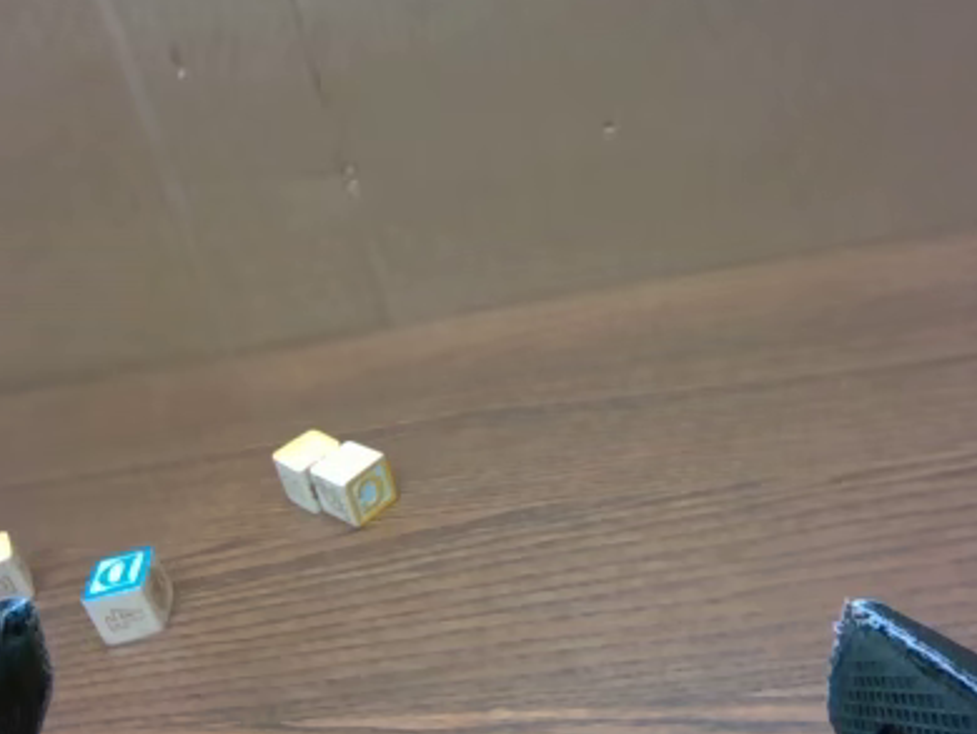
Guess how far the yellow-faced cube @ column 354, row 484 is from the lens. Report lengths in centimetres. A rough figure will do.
~41 cm
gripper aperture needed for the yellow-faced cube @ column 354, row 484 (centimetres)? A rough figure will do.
~4 cm
